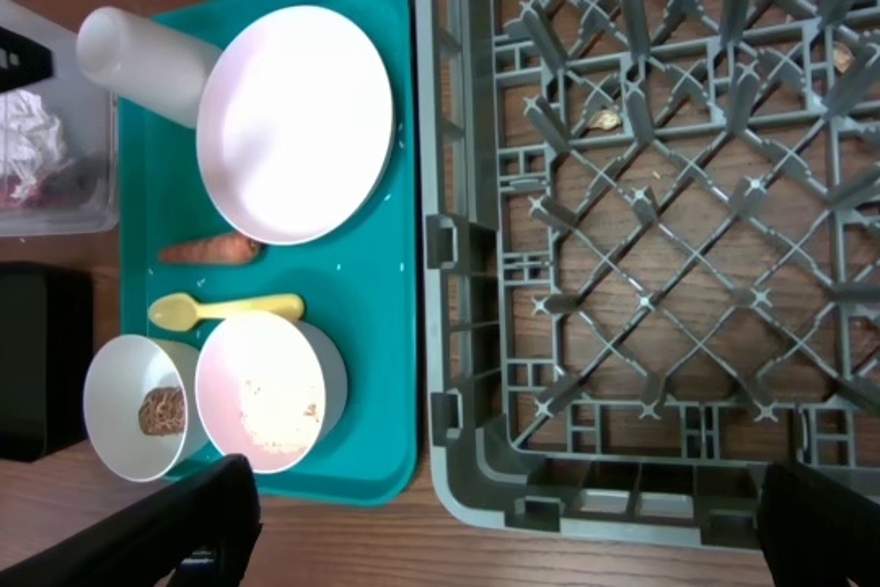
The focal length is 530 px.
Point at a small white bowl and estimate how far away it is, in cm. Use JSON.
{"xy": [140, 364], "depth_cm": 45.5}
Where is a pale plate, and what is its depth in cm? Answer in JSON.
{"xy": [295, 103], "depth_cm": 42.7}
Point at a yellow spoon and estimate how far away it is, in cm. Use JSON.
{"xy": [176, 310], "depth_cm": 45.3}
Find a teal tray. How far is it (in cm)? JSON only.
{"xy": [351, 271], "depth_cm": 41.4}
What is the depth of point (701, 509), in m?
0.26
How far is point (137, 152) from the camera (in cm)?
48.5
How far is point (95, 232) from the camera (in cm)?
50.9
